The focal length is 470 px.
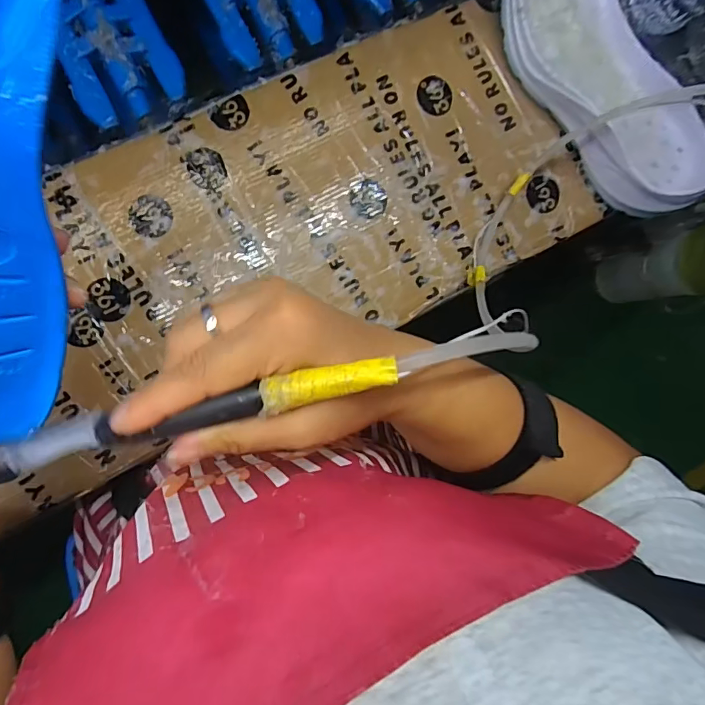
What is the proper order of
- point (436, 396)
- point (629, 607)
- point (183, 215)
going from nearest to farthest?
1. point (629, 607)
2. point (436, 396)
3. point (183, 215)

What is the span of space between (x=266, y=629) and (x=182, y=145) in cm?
35.7

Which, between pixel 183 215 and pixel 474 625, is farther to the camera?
pixel 183 215

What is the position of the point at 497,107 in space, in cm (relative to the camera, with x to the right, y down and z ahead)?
(12.7, -22.3, 45.9)

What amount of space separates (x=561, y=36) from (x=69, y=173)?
0.435 meters

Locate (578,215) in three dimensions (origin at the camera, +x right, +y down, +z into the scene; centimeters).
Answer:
(20.6, -12.8, 48.2)

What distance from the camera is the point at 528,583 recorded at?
0.552 feet

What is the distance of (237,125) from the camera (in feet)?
1.258

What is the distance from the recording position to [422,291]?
1.421ft

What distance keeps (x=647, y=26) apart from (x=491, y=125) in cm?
20.0

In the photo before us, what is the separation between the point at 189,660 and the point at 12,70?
0.203 metres

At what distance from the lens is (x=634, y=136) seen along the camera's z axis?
0.471 metres

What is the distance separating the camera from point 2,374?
0.197m

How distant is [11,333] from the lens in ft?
0.637

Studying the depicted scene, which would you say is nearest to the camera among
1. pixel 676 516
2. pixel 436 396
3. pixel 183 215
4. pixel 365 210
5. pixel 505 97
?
pixel 436 396

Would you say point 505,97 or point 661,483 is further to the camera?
point 505,97

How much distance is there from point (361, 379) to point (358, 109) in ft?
1.080

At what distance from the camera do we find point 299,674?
14.3 cm

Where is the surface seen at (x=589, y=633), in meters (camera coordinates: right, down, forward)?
(0.075, 0.091, 0.163)

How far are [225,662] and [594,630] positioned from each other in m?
0.121

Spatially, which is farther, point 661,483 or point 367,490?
point 661,483

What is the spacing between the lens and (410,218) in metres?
0.428

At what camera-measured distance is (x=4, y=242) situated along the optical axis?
173mm
